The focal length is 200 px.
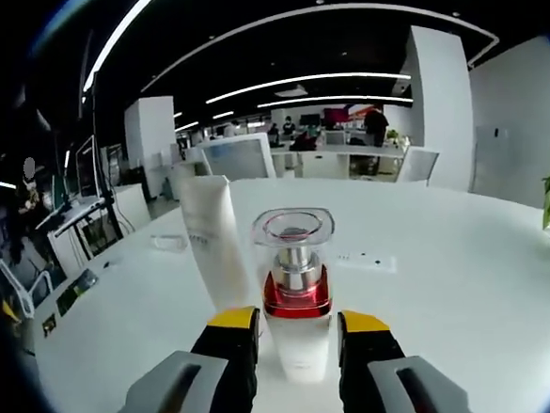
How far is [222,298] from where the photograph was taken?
0.140m

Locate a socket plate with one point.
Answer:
[369,261]

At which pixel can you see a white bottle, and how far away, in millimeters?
(301, 346), 95 millimeters

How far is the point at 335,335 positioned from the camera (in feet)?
0.597

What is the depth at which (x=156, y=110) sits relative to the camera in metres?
3.673

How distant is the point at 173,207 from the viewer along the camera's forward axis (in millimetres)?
3338

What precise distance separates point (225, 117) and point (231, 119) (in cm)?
22.7

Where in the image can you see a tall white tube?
(218, 243)

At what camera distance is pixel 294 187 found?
774 mm

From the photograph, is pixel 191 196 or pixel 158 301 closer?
pixel 191 196

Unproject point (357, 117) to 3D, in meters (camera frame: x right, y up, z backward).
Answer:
(1.971, 2.250, -4.260)

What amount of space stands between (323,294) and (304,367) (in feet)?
0.266

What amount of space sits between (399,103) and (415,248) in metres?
5.863

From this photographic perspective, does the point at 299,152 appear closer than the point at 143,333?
No

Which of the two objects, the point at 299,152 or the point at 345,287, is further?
the point at 299,152

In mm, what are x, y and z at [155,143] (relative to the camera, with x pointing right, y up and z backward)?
(-2745, 1460, -3791)

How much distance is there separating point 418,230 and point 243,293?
41.2 centimetres

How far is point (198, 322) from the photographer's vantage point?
0.717 feet

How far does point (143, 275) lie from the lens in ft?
1.059

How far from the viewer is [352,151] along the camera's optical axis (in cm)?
217.5
